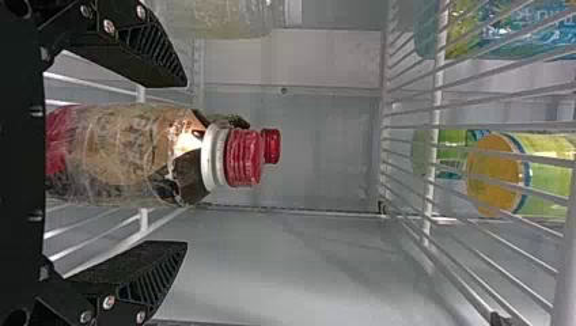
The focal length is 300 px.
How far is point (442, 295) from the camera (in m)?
0.227
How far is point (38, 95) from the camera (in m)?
0.085
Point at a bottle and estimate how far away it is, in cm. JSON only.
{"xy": [139, 154], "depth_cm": 16.4}
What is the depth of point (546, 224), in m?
0.423
